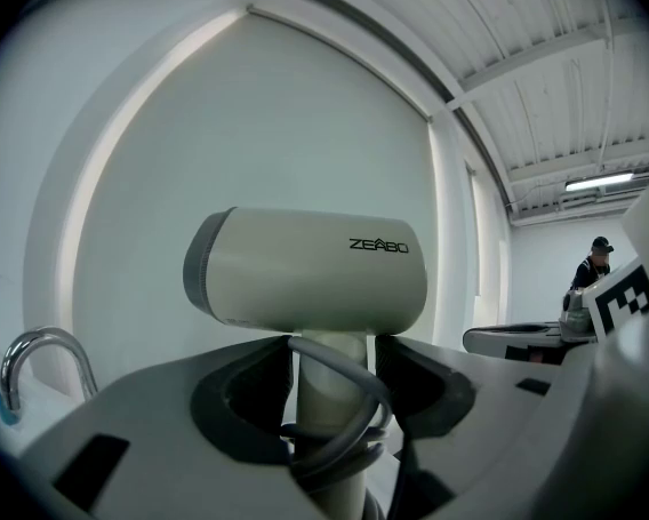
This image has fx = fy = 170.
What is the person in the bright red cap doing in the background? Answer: The cap is black, not bright red.
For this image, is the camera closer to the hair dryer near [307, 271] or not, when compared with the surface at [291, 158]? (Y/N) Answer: Y
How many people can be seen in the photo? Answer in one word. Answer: One
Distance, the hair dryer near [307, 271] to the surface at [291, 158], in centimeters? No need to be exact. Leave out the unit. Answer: 52
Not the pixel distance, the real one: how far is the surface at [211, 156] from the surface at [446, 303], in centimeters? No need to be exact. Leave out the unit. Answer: 124
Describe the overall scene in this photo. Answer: A wide-angle view shows a pale hair dryer with a dark grey end, held upright between the gripper's fingers in a bright white room. A curved chrome tap is at the left edge, and a person in a cap is in the background on the right. The ceiling is white with beams and a lit strip light.
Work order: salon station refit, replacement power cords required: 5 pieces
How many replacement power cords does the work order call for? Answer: 5 pieces
